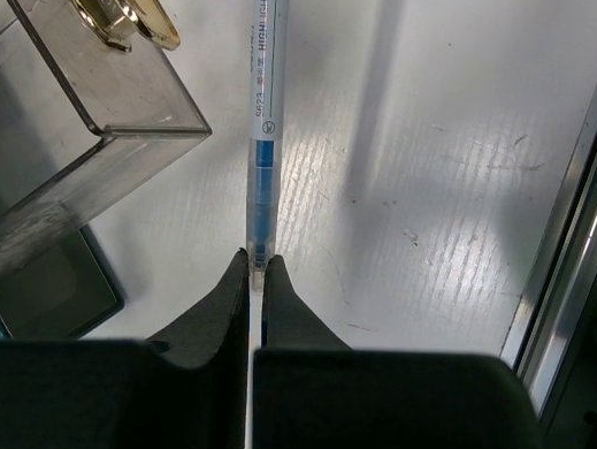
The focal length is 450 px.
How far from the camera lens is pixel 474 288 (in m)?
0.227

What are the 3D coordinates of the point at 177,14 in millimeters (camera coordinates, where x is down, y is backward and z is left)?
(-108, -226, 62)

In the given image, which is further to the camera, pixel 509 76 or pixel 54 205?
pixel 509 76

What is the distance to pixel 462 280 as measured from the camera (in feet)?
0.747

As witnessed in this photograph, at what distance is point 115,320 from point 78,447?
0.268 metres

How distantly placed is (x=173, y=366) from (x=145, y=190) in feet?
0.741

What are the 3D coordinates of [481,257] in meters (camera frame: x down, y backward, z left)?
(0.016, -0.224, -0.089)

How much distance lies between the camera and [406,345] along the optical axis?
0.241m

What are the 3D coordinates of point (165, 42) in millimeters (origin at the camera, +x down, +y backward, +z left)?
(-49, -118, 36)

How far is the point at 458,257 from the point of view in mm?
226

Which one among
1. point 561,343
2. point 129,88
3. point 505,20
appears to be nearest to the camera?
point 129,88

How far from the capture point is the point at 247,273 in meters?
0.125

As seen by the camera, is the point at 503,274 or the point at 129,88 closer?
the point at 129,88

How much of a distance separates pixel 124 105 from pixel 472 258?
17.9cm

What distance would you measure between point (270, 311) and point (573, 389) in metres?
0.190

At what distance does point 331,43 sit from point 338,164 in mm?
58

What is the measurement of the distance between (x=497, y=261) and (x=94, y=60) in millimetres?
196

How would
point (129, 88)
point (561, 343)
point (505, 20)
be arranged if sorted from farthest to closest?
point (561, 343)
point (505, 20)
point (129, 88)

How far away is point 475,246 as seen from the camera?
22.3cm

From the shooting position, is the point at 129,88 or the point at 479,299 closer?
the point at 129,88

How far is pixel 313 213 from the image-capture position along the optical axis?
0.772 ft

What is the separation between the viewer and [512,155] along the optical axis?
0.211 meters

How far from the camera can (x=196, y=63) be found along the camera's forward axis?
0.230 m
